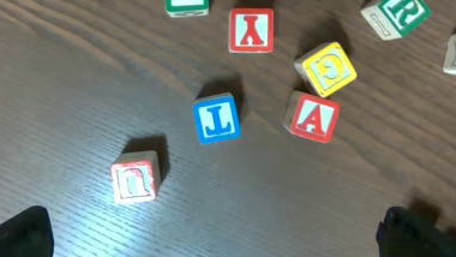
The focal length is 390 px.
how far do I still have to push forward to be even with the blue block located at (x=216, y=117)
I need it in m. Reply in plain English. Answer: Along where the gripper points, the separation between its tips and the blue block located at (x=216, y=117) is 0.171 m.
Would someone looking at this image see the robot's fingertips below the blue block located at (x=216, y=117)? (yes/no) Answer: Yes.
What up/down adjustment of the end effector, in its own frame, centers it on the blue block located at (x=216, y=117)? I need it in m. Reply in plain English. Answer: For the arm to point straight at the blue block located at (x=216, y=117), its up/down shift in the gripper's own frame is 0.066 m down.
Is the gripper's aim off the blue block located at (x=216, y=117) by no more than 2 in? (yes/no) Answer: No
